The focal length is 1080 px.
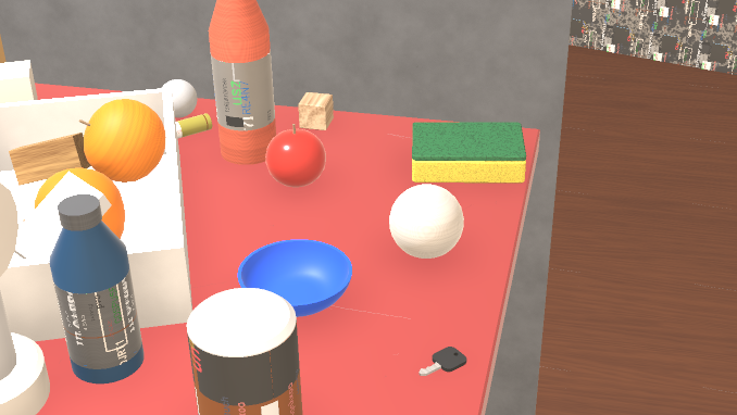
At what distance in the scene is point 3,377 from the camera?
31.28 inches

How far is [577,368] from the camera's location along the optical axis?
7.172 ft

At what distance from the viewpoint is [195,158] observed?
114.3 centimetres

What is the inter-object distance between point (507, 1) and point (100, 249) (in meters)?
0.818

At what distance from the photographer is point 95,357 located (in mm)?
827

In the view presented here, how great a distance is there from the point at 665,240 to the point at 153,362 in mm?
1925

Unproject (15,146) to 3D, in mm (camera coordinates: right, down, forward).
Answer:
(-360, -63, 1108)

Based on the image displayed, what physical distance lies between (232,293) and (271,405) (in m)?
0.082

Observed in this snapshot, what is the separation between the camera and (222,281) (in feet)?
3.128

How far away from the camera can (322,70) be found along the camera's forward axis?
1.564 meters

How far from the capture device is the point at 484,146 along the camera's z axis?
1090 millimetres

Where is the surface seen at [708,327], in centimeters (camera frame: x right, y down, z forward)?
(72.1, 25.5, 229.2)

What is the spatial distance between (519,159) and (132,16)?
29.61 inches

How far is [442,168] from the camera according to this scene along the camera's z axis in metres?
1.081

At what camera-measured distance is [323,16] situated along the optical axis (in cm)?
152.0

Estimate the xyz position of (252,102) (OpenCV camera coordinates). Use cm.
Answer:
(-11.7, -10.6, 109.4)
